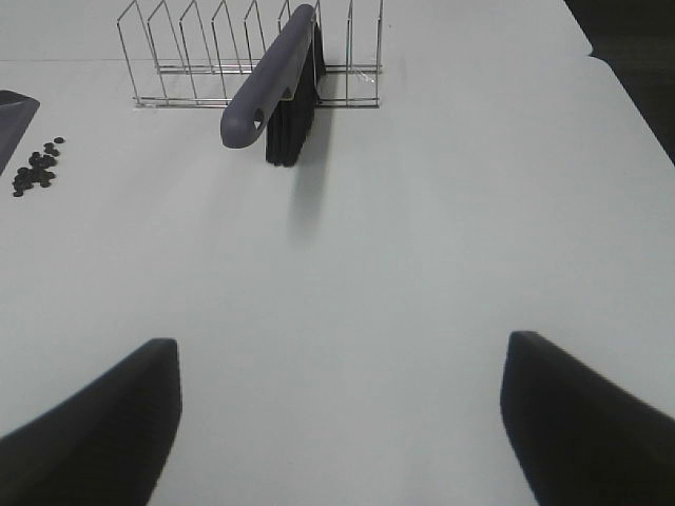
From the camera, how far is the brush near x=276, y=74? Give it in cm. A rough figure will do. Just the number.
46
Please identify which of the spot at pixel x=496, y=193 and the spot at pixel x=580, y=447 is nearest the camera.
spot at pixel x=580, y=447
So how far away from us is the spot at pixel x=103, y=416 in this picture? Give it in cm. A rough figure will do. Just the number.
8
Assess if the spot at pixel x=529, y=397 is at a larger distance from the camera than the spot at pixel x=236, y=316.
no
